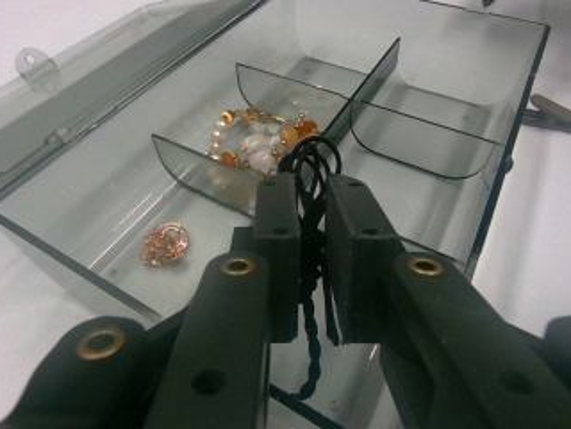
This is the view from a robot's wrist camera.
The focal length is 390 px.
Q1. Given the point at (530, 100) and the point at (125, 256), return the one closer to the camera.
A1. point at (125, 256)

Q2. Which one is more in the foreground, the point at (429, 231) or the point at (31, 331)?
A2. point at (31, 331)

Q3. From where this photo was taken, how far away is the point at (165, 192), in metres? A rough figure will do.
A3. 0.17

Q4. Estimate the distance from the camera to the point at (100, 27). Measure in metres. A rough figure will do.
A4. 0.27

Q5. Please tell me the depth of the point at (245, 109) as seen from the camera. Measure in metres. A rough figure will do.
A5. 0.19

